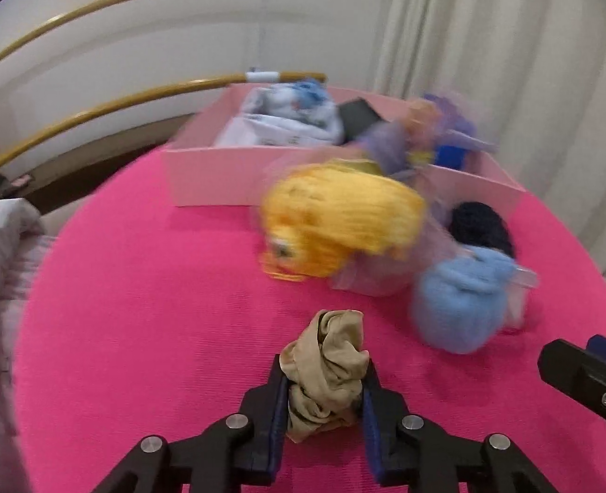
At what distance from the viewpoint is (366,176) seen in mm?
129

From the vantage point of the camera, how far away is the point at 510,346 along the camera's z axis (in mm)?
136

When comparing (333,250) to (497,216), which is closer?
(333,250)

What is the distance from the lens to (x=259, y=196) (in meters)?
0.211

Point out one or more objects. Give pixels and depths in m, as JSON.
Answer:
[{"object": "light blue pouch", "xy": [458, 302], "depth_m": 0.111}, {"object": "crumpled beige cloth", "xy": [326, 377], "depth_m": 0.094}, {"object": "pink round table", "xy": [156, 302], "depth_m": 0.147}, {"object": "pink box", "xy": [227, 176], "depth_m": 0.199}]

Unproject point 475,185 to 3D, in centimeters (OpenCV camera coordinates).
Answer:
(13.6, -5.4, 20.3)

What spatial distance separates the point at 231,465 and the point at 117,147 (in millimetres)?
1335

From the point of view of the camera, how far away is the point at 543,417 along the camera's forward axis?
100 millimetres

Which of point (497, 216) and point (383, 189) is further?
point (497, 216)

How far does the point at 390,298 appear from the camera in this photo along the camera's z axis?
0.158m

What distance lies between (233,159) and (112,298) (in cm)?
11.8

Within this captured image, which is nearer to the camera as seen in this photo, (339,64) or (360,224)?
(360,224)

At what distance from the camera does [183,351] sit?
5.00 inches

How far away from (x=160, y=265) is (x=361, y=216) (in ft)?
0.411

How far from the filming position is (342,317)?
0.106m

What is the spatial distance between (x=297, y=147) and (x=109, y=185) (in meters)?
0.200

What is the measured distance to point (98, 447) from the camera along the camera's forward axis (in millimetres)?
85

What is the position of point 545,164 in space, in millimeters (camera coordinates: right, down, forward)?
(845, -341, 754)
